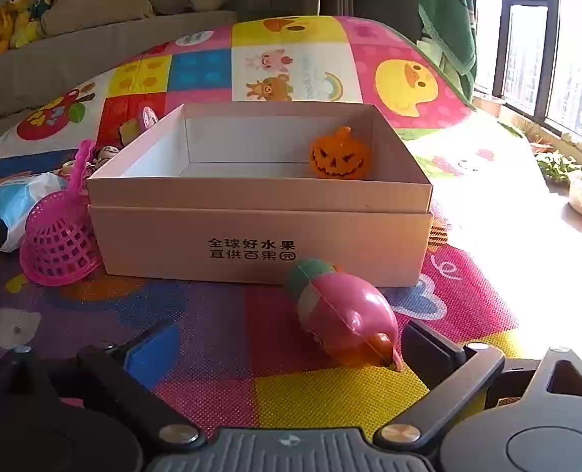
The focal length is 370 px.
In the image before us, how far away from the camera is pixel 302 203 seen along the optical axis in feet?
0.647

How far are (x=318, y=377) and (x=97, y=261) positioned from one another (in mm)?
164

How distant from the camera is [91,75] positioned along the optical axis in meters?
1.135

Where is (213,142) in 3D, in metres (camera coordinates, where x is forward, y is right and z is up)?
(0.382, -0.081, 0.098)

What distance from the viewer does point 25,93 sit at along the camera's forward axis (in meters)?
1.134

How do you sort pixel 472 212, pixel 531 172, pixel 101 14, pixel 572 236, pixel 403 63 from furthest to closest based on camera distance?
pixel 572 236 → pixel 101 14 → pixel 403 63 → pixel 531 172 → pixel 472 212

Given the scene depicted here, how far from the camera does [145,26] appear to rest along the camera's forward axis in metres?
1.093

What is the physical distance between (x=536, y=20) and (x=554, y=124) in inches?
33.31

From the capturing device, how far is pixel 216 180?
196 mm

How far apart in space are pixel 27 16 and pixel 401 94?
1600 mm

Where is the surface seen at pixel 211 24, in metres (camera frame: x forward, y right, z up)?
(1.117, -0.271, 0.718)

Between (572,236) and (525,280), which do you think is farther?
(572,236)

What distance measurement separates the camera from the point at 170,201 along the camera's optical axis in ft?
0.671

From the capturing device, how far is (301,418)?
149mm

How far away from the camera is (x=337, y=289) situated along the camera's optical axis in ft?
0.505

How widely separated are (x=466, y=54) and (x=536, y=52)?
1.565m

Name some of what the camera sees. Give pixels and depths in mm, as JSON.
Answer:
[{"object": "pink toy", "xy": [346, 316], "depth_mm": 148}, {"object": "cardboard box", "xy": [260, 240], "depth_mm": 210}, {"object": "grey sofa", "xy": [58, 60], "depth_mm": 1100}, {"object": "colourful play mat", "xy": [204, 352], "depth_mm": 181}, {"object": "orange pumpkin", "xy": [339, 155], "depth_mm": 333}]

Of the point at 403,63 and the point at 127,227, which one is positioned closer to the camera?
the point at 127,227
